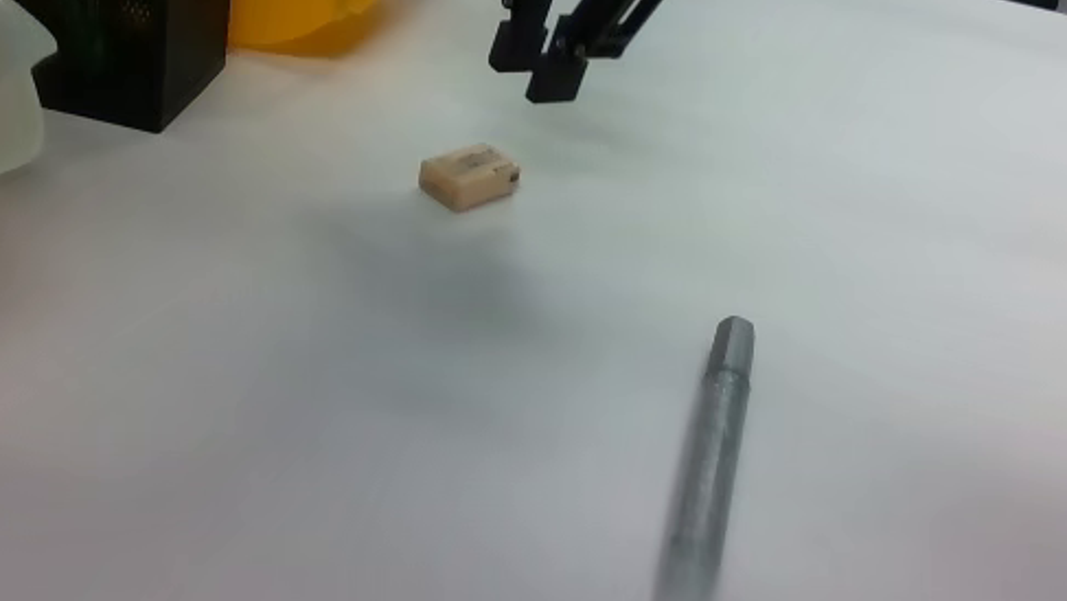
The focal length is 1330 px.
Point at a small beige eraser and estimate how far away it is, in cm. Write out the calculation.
Pixel: (472, 176)
Edges: (426, 191), (514, 164)
Size in the image = √((514 - 426)² + (191 - 164)²) = 92 px
Actual size ≈ 3.4 cm
Depth = focal length × actual size / size in the image = 1330 × 3.4 / 92 = 49.2 cm
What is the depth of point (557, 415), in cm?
38.8
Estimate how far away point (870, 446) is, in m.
0.398
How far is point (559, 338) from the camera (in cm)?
42.2
